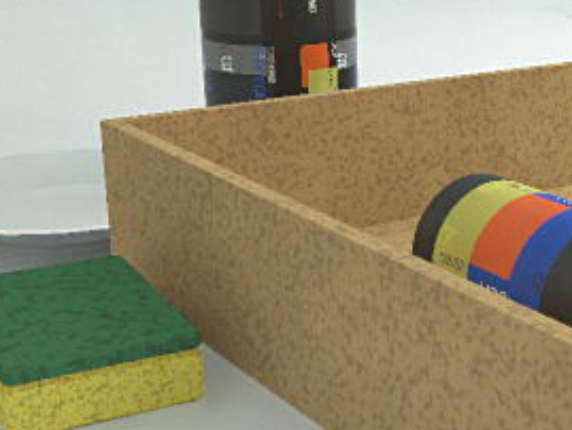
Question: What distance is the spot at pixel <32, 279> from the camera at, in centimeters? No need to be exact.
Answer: 53 centimetres

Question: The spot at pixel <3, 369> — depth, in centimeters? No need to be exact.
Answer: 45 centimetres

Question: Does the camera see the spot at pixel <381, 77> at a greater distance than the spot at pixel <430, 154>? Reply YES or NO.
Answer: YES

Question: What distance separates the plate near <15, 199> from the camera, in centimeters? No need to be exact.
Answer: 73 centimetres

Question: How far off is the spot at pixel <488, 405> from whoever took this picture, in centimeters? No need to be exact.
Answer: 35 centimetres

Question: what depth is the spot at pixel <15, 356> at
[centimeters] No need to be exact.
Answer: 46 centimetres

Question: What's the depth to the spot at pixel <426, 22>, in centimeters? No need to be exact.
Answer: 140 centimetres

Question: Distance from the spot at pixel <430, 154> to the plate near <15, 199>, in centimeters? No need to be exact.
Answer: 23 centimetres

